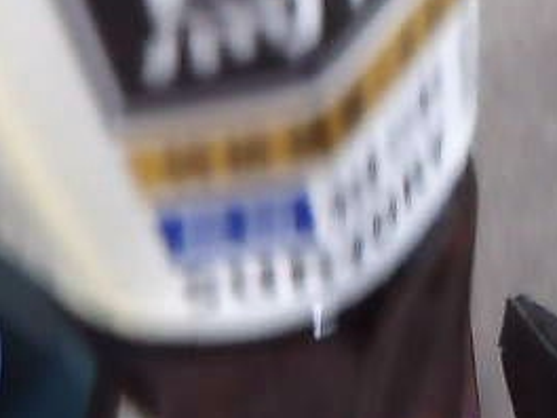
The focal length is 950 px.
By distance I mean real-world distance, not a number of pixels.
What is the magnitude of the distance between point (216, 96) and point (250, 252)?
0.88 inches

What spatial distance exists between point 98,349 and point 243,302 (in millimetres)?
25

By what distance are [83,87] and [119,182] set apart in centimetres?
1.2

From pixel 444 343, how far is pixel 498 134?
10.7cm

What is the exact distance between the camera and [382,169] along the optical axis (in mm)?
95

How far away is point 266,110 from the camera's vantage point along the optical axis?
8.0 cm

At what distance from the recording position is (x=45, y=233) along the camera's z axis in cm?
9.4

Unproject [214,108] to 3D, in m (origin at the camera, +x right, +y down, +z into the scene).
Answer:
(-0.005, -0.008, 0.078)

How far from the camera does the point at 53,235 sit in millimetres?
93

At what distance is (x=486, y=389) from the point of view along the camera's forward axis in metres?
0.199

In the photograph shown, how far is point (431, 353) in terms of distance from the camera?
0.444 ft

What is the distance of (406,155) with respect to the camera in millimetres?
97

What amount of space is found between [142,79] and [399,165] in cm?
3.3

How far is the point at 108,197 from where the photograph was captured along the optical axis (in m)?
0.085

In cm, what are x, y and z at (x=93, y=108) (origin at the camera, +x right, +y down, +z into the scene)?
(-1.5, -0.8, 7.6)

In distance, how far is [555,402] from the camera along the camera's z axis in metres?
0.110

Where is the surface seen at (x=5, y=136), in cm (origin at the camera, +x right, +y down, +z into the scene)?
(-2.3, -0.6, 8.0)
